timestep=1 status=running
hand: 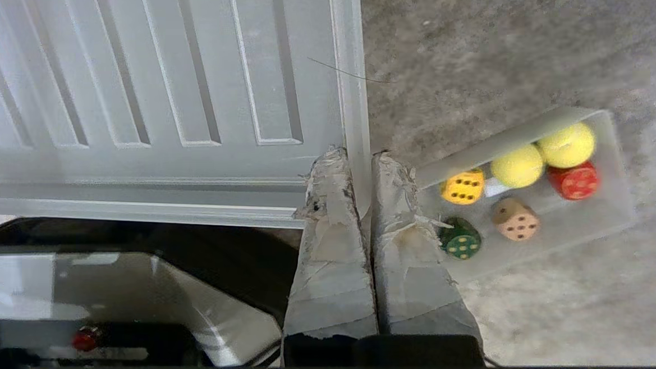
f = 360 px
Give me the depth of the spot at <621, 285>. 62.8 cm.
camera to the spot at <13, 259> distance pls 38.0 cm.
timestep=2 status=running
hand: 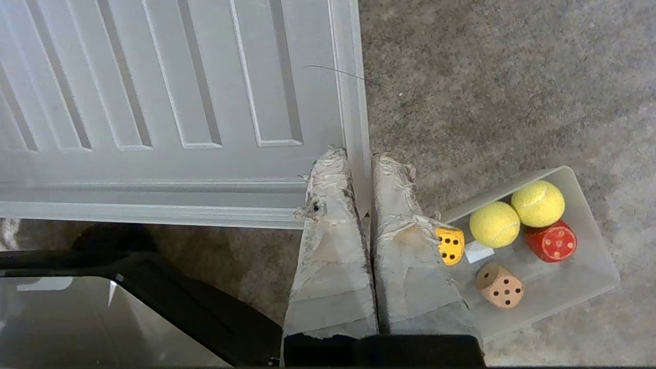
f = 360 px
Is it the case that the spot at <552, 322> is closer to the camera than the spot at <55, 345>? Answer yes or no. No.
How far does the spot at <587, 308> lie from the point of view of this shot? 56.8 cm.
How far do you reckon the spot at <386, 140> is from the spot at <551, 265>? 31.9 cm.
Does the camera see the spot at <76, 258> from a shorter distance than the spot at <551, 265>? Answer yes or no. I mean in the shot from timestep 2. Yes.
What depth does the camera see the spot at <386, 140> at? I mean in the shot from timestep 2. 55.3 cm.
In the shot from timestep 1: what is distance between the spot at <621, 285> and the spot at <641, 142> 26.6 cm.
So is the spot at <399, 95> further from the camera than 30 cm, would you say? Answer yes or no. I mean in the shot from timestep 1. Yes.
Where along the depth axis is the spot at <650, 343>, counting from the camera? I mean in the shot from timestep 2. 57.1 cm.
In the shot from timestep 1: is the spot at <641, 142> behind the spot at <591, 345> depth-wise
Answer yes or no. No.
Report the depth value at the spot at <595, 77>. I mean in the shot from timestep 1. 49.2 cm.
